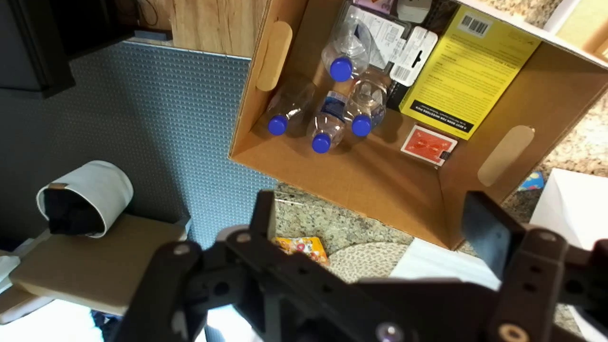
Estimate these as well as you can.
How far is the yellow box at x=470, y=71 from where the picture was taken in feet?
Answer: 1.9
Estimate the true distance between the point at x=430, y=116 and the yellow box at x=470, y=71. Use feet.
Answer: 0.3
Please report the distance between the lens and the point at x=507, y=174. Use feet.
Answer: 1.6
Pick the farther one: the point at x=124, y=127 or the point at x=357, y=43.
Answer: point at x=124, y=127
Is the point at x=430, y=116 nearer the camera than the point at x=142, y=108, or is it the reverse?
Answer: point at x=430, y=116
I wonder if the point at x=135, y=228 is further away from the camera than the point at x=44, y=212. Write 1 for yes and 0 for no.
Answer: 1
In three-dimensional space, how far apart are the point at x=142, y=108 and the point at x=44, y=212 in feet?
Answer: 2.5
